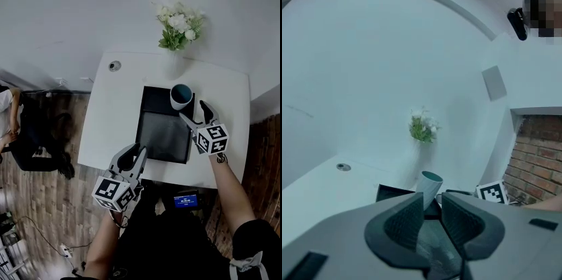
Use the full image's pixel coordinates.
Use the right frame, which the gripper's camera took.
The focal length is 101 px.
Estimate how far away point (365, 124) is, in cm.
45.4
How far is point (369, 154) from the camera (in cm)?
48.2
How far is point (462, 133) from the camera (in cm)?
64.9
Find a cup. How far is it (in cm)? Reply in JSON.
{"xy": [431, 185], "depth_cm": 29.1}
